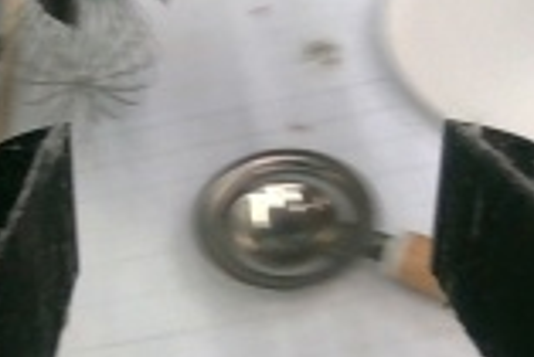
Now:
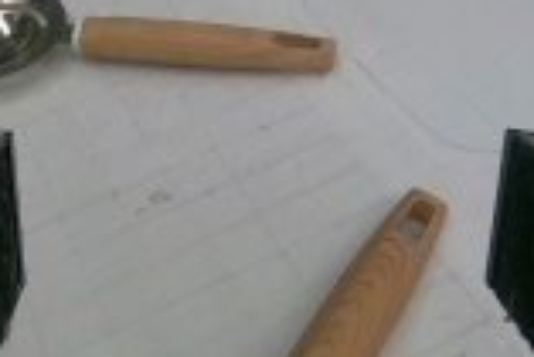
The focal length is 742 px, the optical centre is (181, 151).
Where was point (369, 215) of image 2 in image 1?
out of view
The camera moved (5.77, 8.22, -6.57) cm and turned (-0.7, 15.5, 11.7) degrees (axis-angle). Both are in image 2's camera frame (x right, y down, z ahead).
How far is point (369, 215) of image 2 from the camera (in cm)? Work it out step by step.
Same point in image 1: out of view, so can't triangulate
Estimated depth ~ 28.5 cm
